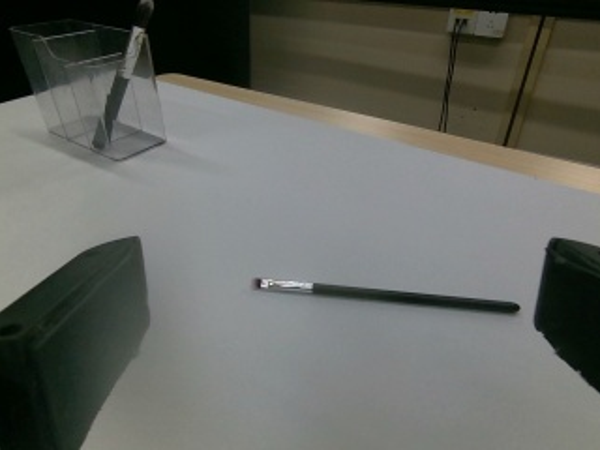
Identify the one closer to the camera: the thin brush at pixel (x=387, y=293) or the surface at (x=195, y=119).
the thin brush at pixel (x=387, y=293)
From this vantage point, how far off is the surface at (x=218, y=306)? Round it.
23 cm
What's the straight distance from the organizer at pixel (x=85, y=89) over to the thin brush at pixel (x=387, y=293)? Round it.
30 cm
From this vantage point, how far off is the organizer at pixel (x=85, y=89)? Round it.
34 cm
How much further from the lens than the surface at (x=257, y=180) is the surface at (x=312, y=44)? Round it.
120 cm
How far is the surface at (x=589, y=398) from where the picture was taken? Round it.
18 cm
